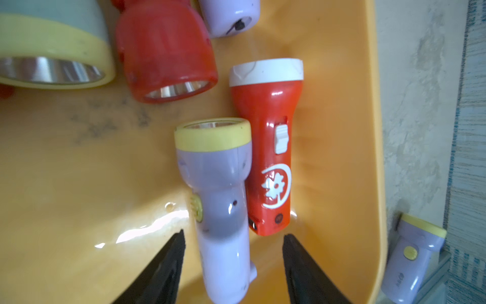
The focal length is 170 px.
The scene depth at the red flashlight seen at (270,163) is 11.4 centimeters.
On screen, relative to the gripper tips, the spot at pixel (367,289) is lower.
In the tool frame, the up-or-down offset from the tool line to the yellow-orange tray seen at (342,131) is 4.8 centimeters up.
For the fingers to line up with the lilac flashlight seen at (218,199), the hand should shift 1.0 centimeters left.
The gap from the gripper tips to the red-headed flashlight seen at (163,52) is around 9.7 centimeters.
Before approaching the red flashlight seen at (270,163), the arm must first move 2.3 centimeters right and 2.8 centimeters up.
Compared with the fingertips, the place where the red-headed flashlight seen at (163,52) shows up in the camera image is higher.
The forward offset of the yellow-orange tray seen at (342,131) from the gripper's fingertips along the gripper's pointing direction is 3.8 centimeters.
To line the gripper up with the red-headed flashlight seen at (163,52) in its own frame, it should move 3.1 centimeters left and 8.9 centimeters up.
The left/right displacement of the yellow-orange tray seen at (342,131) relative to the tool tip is 6.7 centimeters right.
